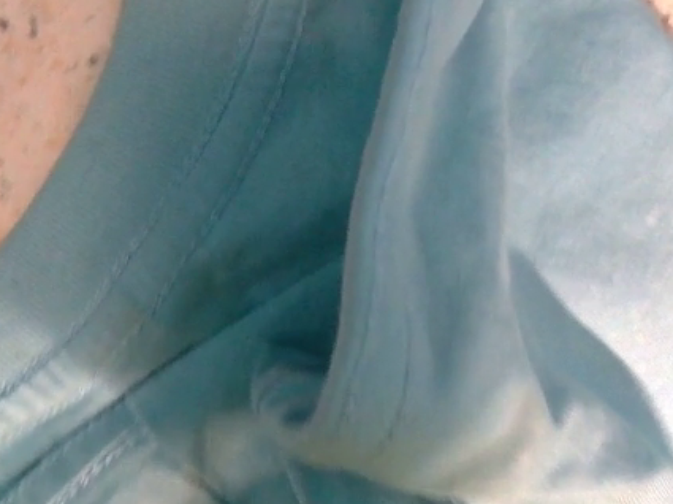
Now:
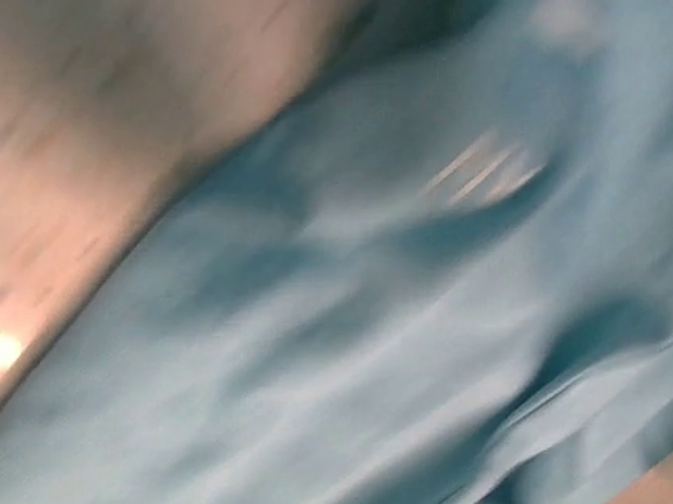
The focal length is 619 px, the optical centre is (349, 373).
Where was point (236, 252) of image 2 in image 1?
out of view
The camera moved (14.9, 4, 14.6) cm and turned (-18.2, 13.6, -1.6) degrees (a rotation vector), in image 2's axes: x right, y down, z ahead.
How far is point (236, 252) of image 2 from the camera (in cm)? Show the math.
Match in image 1: out of view, so can't triangulate
Depth by eye ≈ 11.8 cm
